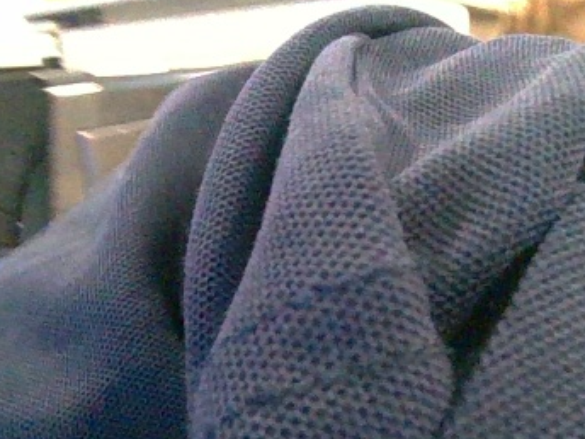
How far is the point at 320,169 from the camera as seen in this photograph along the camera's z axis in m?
0.066

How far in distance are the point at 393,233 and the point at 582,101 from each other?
0.078 feet

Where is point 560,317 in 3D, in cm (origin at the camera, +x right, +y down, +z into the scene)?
(2.4, 0.9, 6.0)

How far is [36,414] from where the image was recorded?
0.311ft

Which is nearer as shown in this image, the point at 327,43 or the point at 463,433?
the point at 463,433

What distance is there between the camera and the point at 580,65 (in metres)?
0.072

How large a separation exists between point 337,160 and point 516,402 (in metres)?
0.028

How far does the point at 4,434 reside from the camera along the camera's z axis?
95 millimetres

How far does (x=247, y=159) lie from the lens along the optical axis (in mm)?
83

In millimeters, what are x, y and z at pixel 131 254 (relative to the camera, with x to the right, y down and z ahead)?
(-23, 5, 99)

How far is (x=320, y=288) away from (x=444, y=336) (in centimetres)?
1.3

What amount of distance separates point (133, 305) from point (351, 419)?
48mm

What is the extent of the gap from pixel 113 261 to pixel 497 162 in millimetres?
58

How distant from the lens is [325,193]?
0.210 feet

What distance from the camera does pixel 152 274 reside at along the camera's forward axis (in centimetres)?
9.7

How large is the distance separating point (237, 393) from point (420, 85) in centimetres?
4.6

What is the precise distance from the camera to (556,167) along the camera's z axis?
0.064 meters

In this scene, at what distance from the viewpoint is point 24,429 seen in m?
0.095

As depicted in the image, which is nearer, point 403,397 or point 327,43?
point 403,397

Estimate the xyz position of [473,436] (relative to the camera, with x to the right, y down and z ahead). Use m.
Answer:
(0.015, 0.018, 0.056)

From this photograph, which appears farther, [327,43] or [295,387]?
[327,43]
